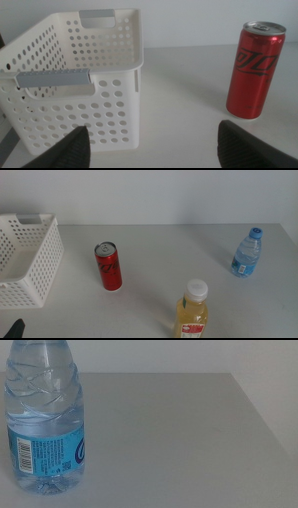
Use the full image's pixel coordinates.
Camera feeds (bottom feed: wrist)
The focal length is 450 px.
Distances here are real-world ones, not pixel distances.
- Euclidean distance the point at (x=95, y=445) to the point at (x=2, y=381): 0.21 meters
- camera-nearest of the point at (x=276, y=387) and the point at (x=2, y=381): the point at (x=2, y=381)
- distance from the point at (x=118, y=491) to the point at (x=94, y=346): 0.29 meters
- depth at the point at (x=95, y=445): 0.49 meters
- sensor-to-point at (x=265, y=342) distance: 0.68 meters
- the point at (x=118, y=491) distance to camera: 0.42 meters
